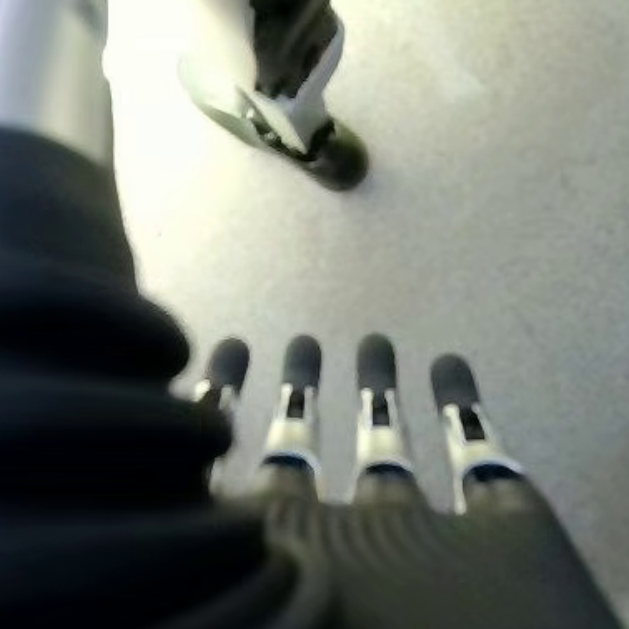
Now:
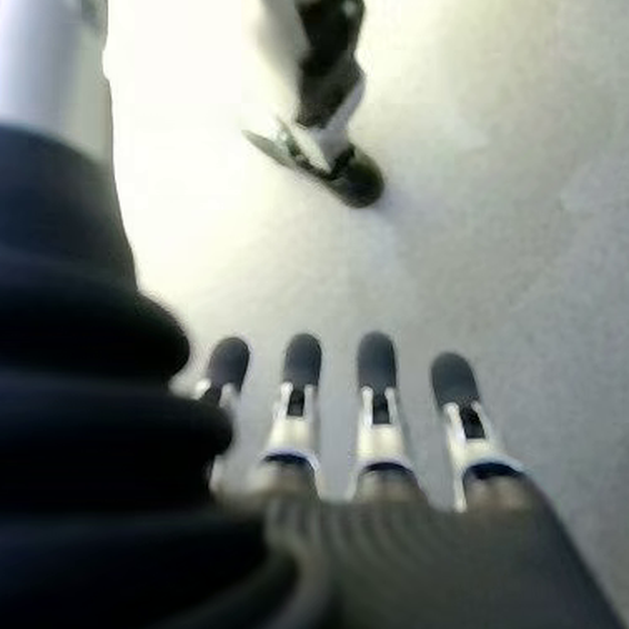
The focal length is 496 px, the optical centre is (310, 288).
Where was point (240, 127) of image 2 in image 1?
[195, 99]
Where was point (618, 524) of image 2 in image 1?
[615, 514]
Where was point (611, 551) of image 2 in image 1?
[608, 540]
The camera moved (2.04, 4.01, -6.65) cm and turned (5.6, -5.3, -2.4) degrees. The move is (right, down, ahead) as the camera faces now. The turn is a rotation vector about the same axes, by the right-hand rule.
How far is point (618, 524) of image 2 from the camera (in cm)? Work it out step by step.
Match in image 1: (615, 514)
Lens distortion: small
Without the rotation = (615, 514) rotated by (-5.6, 5.3, 2.4) degrees = (690, 609)
Shift in y = 609 - 524 = 85 px
Pixels from centre = 609 - 288 = 321 px
Depth = (focal length * move down - pixels from centre * move ahead) / shift = (496 * 4.01 - 321 * (-6.65)) / 85 = (1988.96 - (-2134.65)) / 85 = 4123.61 / 85 = 48.5 cm
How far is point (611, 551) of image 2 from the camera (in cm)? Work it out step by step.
Match in image 1: (608, 540)
Lens distortion: small
Without the rotation = (608, 540) rotated by (-5.6, 5.3, 2.4) degrees = (682, 639)
Shift in y = 639 - 551 = 88 px
Pixels from centre = 639 - 288 = 351 px
Depth = (focal length * move down - pixels from centre * move ahead) / shift = (496 * 4.01 - 351 * (-6.65)) / 88 = (1988.96 - (-2334.15)) / 88 = 4323.11 / 88 = 49.1 cm
